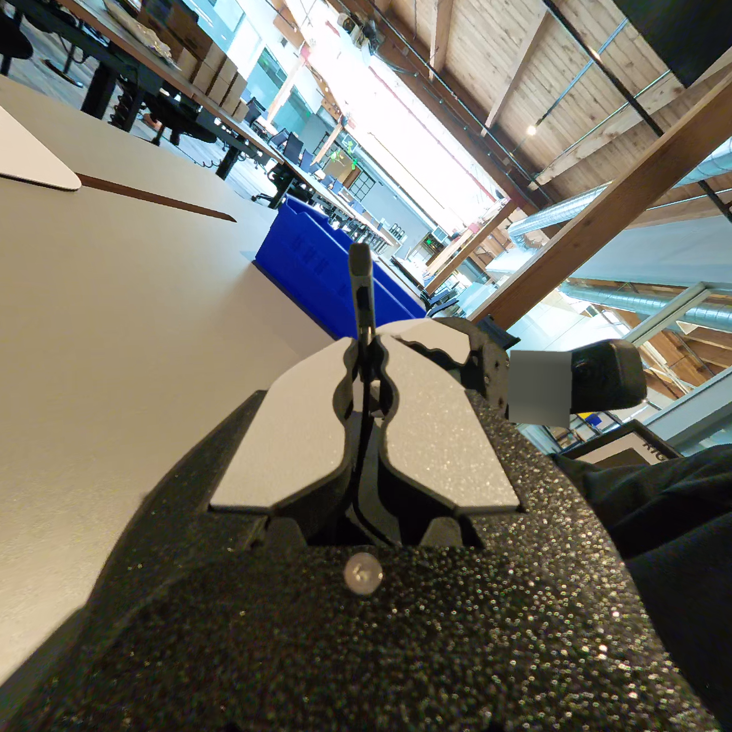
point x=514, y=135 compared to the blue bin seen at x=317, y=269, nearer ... the blue bin seen at x=317, y=269
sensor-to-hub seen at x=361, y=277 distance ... 117 millimetres
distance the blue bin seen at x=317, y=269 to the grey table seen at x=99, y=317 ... 286 millimetres
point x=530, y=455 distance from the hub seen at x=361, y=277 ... 81 millimetres
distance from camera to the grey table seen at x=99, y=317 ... 195 millimetres
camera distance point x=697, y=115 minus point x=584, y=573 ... 1291 millimetres
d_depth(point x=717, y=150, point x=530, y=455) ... 1801 millimetres
